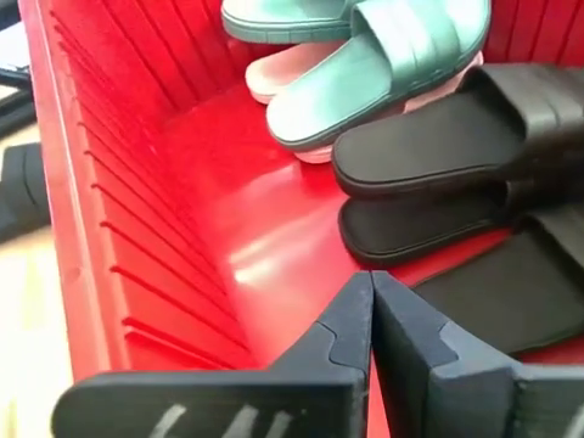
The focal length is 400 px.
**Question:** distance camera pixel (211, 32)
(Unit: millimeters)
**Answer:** 506 mm.

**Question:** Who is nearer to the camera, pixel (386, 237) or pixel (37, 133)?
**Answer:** Pixel (386, 237).

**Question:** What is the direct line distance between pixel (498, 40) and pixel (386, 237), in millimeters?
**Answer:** 266 mm.

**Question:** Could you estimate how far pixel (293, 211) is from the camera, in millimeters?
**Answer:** 433 mm.

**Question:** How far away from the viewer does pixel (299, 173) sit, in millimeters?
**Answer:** 457 mm.

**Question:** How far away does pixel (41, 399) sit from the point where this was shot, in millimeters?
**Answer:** 403 mm.

